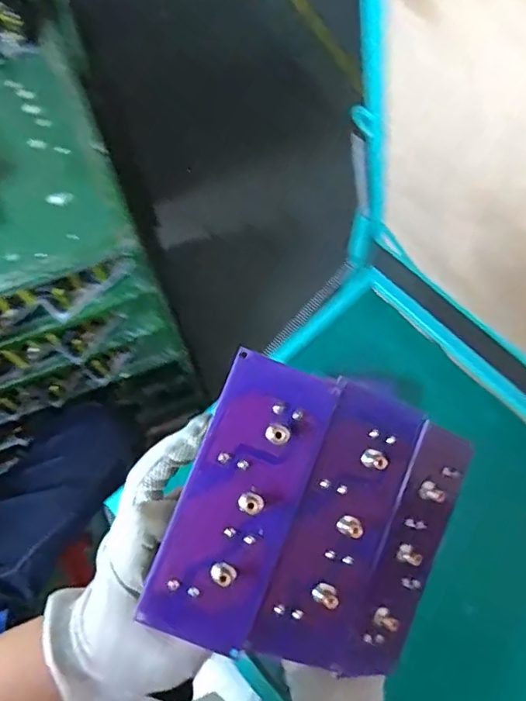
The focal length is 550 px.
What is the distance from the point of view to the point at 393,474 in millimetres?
286

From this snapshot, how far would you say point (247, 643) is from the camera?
0.872 feet

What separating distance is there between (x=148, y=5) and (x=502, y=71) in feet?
4.264

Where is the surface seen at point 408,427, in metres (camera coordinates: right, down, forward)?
(0.075, 0.040, 0.287)

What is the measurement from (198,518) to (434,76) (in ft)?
1.153

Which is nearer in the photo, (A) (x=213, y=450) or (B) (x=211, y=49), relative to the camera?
(A) (x=213, y=450)

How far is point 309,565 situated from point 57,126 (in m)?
0.729

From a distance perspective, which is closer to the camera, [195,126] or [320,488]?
[320,488]

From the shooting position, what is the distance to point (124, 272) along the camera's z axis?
31.54 inches

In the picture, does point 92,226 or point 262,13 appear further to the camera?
point 262,13

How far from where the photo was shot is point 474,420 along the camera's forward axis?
0.898 meters

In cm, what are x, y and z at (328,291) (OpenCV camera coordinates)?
(10.7, -9.7, 90.3)

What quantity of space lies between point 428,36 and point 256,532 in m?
0.334

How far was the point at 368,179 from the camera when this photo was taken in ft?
2.175

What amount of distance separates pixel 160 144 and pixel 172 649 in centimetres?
154.2

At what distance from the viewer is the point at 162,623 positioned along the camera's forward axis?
0.259 metres

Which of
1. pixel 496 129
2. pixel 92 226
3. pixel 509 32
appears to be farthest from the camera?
pixel 92 226

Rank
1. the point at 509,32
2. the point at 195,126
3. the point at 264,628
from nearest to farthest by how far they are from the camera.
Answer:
the point at 264,628 < the point at 509,32 < the point at 195,126

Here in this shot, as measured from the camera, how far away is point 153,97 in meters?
1.519

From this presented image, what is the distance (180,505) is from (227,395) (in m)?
0.058

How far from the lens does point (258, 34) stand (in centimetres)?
143.5

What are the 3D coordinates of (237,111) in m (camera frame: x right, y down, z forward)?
(-0.074, -0.678, 1.571)

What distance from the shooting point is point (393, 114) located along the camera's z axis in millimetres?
490
